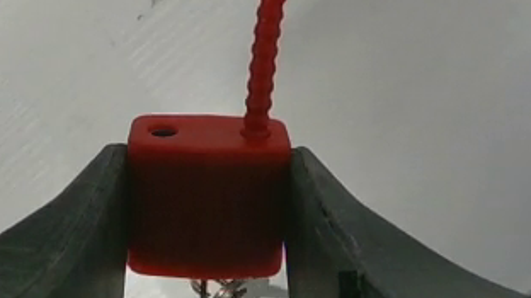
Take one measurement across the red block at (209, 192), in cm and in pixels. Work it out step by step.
Actual size ≈ 3.4 cm
Endpoints: (209, 116), (209, 278)
Size in pixels = 278 - 116 = 162 px
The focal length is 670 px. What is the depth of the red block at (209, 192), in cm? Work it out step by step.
Depth = focal length × actual size / size in pixels = 670 × 3.4 / 162 = 14.1 cm
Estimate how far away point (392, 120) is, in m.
0.277
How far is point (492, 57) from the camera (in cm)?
27.0
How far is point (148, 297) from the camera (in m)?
0.294
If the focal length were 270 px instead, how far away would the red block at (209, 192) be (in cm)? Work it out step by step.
Depth = focal length × actual size / size in pixels = 270 × 3.4 / 162 = 5.7 cm
